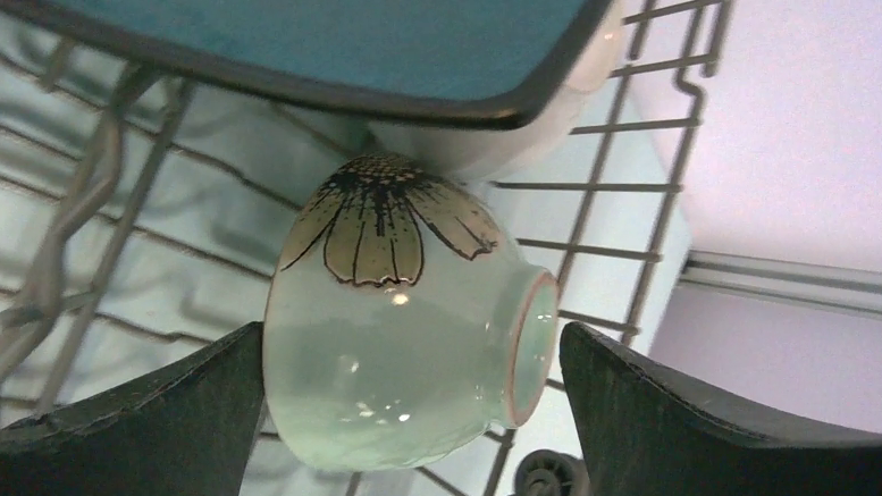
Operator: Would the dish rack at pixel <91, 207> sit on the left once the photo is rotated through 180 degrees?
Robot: No.
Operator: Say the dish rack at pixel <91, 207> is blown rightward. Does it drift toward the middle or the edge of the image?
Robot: The middle.
